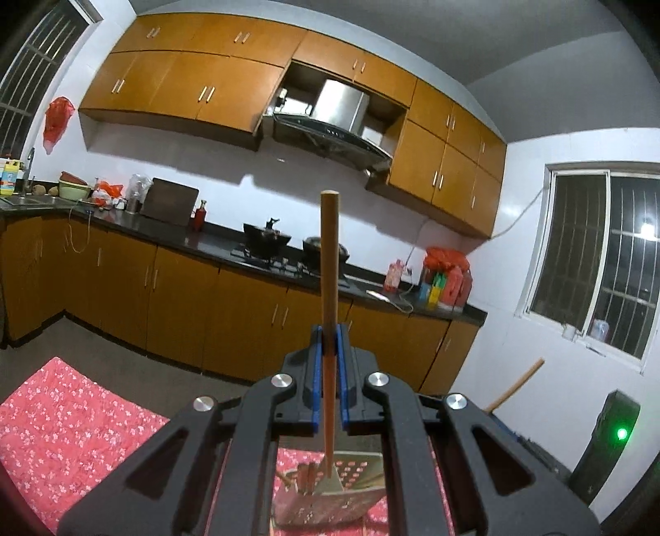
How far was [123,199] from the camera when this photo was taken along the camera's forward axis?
1.397 m

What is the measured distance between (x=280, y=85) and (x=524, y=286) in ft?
7.386

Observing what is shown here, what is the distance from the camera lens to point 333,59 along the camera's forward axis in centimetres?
130.6

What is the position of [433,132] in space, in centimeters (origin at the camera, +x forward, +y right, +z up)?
(157.5, 77.4, 101.2)

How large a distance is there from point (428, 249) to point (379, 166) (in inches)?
35.24

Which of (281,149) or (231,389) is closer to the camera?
(231,389)

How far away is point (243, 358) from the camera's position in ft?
4.433

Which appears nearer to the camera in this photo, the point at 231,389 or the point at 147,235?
the point at 147,235

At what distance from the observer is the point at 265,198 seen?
1.752 m

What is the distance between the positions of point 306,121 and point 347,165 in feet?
1.969

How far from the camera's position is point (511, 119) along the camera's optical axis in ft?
4.916

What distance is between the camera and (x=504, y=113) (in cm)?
149.5

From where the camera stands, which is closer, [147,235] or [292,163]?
[147,235]

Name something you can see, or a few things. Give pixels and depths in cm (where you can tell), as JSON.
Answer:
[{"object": "perforated metal utensil holder", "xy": [330, 499]}, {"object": "wooden chopstick", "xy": [329, 256], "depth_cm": 9.2}, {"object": "green light", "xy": [622, 433]}]

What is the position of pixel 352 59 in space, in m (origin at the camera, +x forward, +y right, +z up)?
(1.331, 0.165, 1.480)

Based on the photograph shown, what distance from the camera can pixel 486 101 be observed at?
152.9 centimetres

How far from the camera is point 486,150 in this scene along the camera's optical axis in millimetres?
1721

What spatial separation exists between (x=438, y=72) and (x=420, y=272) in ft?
5.970
